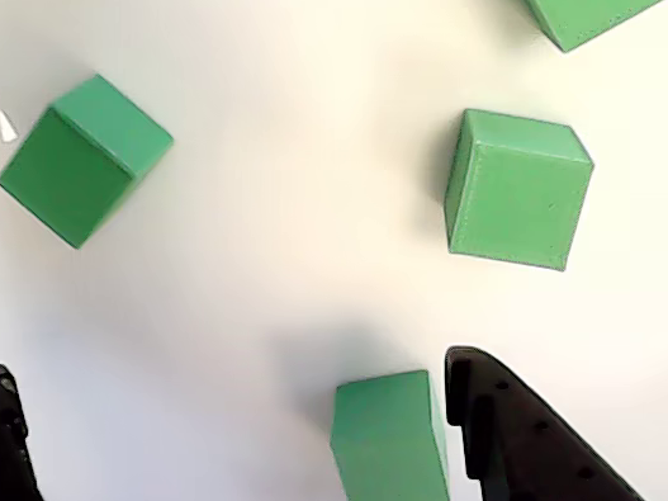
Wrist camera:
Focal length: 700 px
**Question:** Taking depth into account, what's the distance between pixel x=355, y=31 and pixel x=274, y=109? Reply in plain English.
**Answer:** The distance of pixel x=355, y=31 from pixel x=274, y=109 is about 0.9 in.

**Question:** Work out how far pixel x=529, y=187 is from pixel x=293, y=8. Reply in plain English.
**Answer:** The 3D distance between pixel x=529, y=187 and pixel x=293, y=8 comes to 2.1 in.

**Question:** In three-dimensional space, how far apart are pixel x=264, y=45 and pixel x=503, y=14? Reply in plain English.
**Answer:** In the real scene, pixel x=264, y=45 and pixel x=503, y=14 are separated by 1.7 in, point to point.

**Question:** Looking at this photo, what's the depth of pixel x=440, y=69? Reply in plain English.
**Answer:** Along the camera's viewing axis, pixel x=440, y=69 is 4.8 in out.

